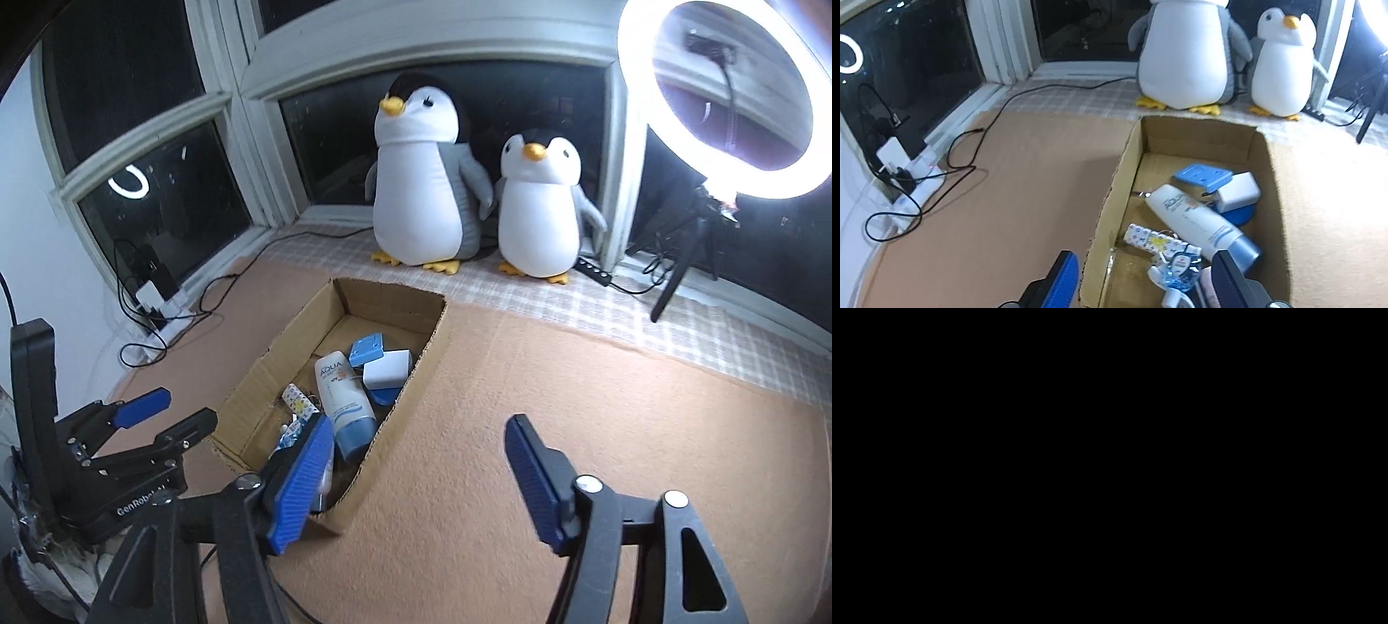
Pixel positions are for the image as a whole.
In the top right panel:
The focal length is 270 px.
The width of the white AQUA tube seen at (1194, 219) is 43 mm.
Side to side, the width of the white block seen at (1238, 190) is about 34 mm.
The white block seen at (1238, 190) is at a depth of 284 mm.
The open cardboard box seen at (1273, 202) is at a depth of 256 mm.
